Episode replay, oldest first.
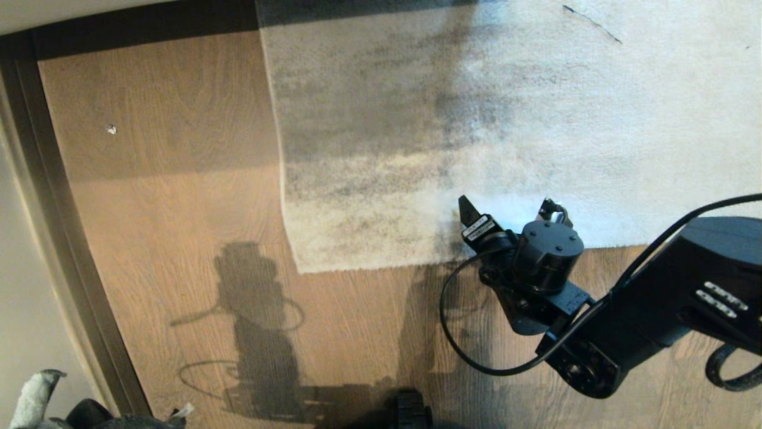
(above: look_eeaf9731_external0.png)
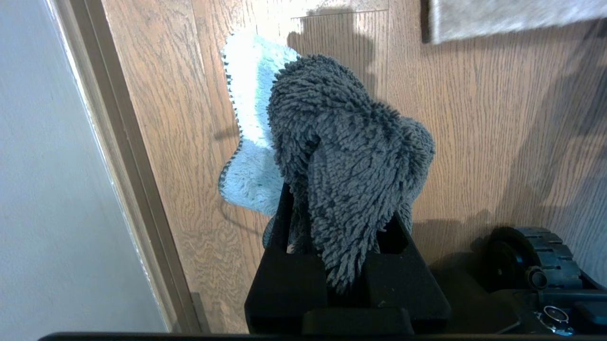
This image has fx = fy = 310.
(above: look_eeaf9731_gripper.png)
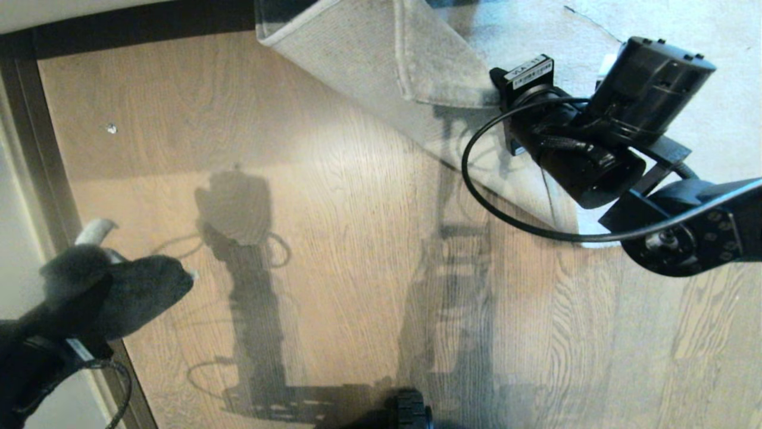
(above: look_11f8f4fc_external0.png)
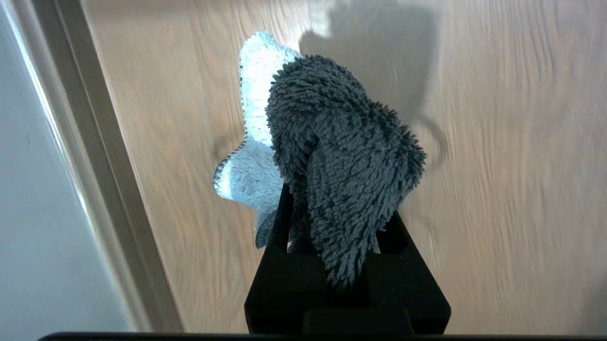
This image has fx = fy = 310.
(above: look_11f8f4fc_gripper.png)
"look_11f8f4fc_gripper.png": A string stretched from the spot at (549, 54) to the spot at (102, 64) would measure 507 mm.
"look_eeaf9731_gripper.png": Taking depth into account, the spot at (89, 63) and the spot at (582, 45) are 682 mm apart.
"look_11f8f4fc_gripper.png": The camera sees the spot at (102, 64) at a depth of 381 mm.
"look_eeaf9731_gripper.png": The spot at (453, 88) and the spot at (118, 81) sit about 506 mm from each other.
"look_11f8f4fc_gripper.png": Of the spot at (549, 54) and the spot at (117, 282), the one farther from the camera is the spot at (117, 282).
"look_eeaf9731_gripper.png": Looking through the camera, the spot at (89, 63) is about 412 mm away.
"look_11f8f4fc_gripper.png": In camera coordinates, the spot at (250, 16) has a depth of 338 mm.
